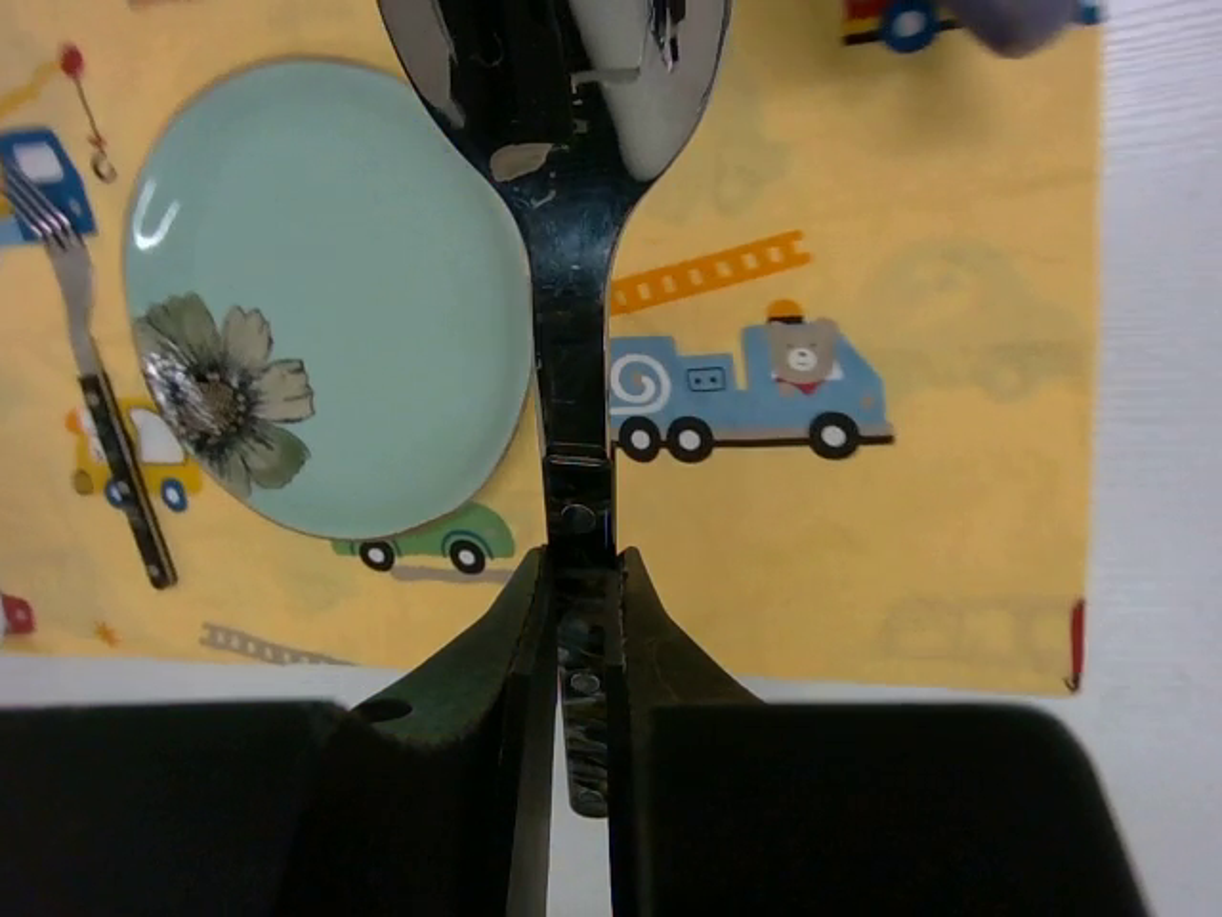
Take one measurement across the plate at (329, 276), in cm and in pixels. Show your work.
True span: about 20.9 cm
Edge pixels: (176, 115), (476, 491)
Apparent span = sqrt((476 - 176)^2 + (491 - 115)^2) = 481 px
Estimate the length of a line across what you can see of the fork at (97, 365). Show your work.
True span: about 20.7 cm
Edge pixels: (30, 179), (176, 582)
Apparent span = sqrt((176 - 30)^2 + (582 - 179)^2) = 429 px
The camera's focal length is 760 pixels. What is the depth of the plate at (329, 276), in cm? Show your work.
Depth = focal length * true span / apparent span = 760 * 20.9 / 481 = 33.0 cm
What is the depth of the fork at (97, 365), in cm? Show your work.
Depth = focal length * true span / apparent span = 760 * 20.7 / 429 = 36.7 cm
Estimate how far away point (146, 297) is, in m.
0.344
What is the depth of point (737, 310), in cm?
28.8
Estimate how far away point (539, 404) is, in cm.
12.2
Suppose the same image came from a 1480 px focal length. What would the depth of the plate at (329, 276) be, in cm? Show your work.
Depth = focal length * true span / apparent span = 1480 * 20.9 / 481 = 64.3 cm
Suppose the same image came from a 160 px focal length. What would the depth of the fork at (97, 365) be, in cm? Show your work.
Depth = focal length * true span / apparent span = 160 * 20.7 / 429 = 7.7 cm
